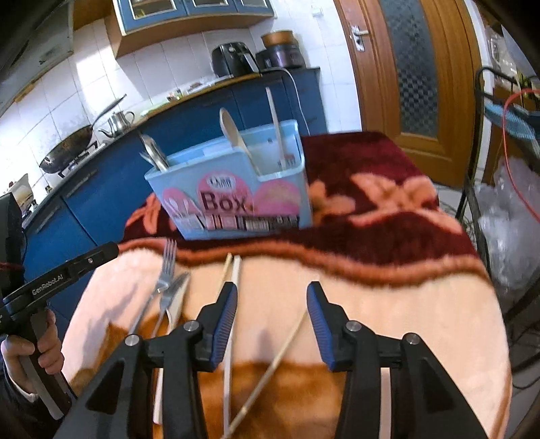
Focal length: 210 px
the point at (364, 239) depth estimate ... 0.19 meters
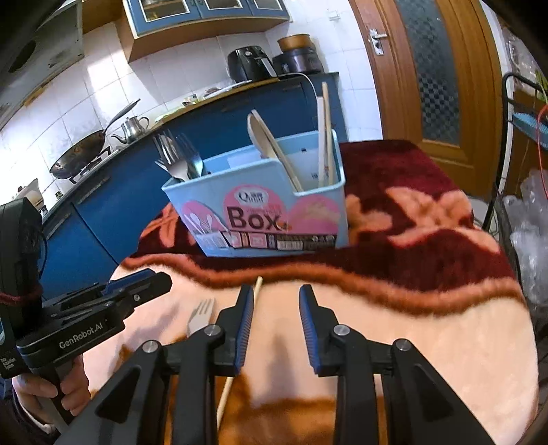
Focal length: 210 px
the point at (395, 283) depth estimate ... 0.16 meters
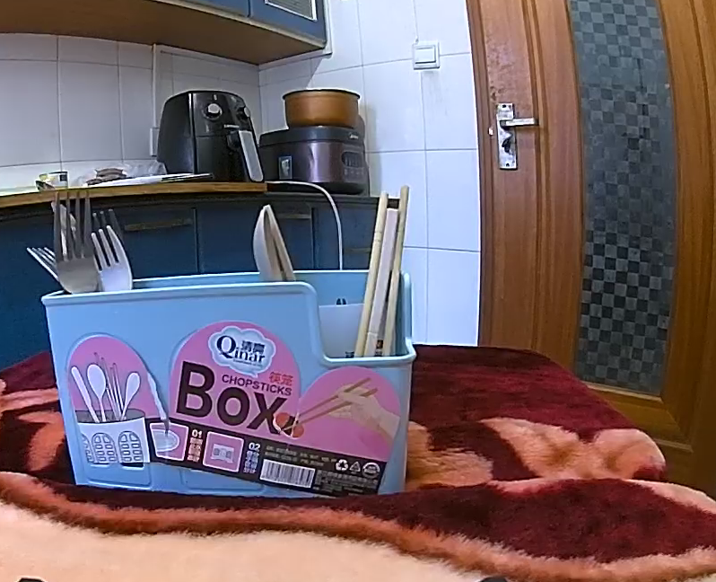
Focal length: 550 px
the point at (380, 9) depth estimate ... 1.63 meters
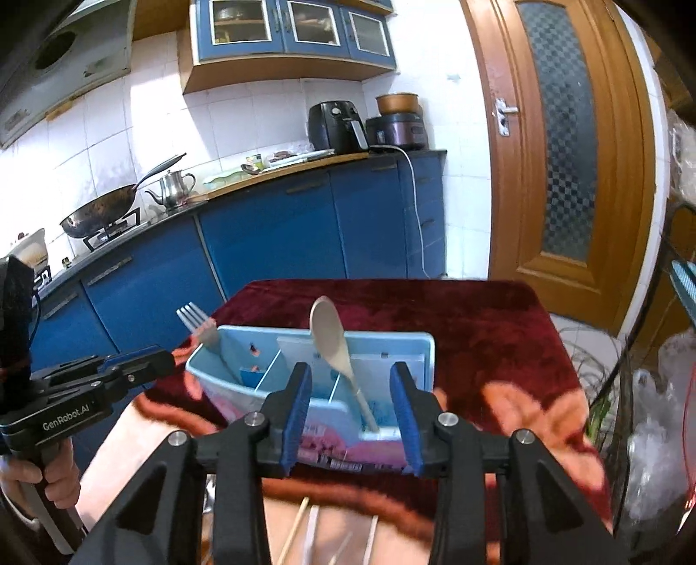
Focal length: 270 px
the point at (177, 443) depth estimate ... 0.06 meters
